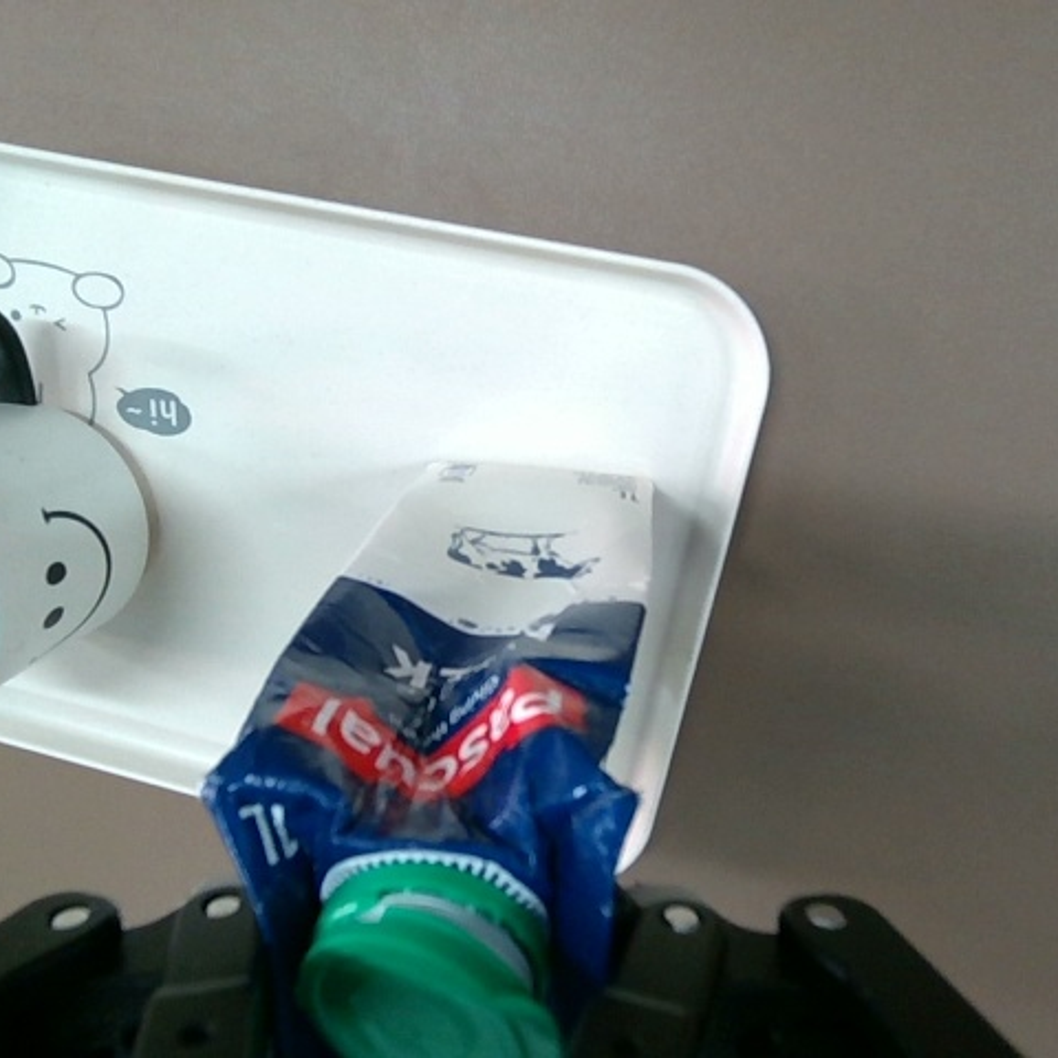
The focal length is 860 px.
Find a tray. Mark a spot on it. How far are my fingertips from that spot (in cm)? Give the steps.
Where the fingertips would meet: pixel (452, 842), depth ≈ 16.4 cm
Tray: pixel (278, 353), depth ≈ 28.5 cm
Forward = object depth − fingertip depth = 28.5 − 16.4 = 12.1 cm
Right of the fingertips ≈ -6.6 cm
Down from the fingertips ≈ -12.0 cm
Straight-line distance = √(forward² + right² + down²) = √(12.1² + (-6.6)² + (-12.0)²) = 18.3 cm
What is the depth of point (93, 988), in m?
0.101
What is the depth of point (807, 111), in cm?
24.6
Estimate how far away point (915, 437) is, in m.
0.262
